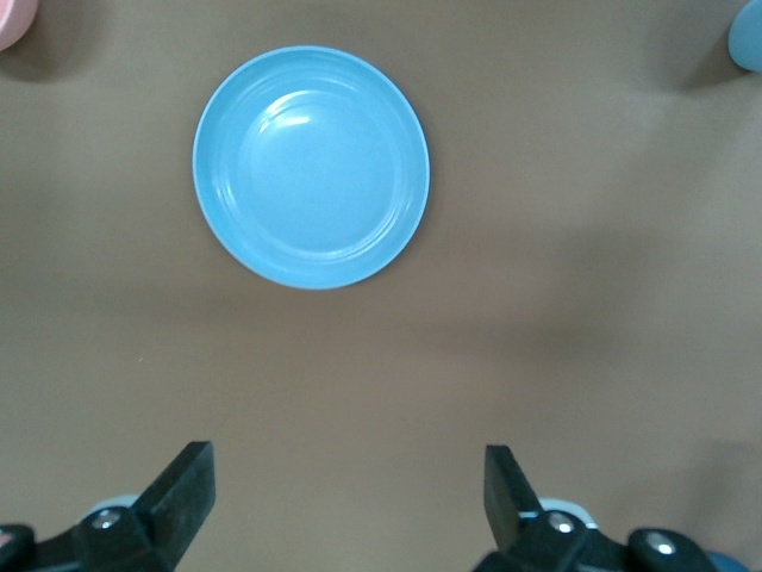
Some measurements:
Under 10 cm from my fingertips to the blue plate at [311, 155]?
no
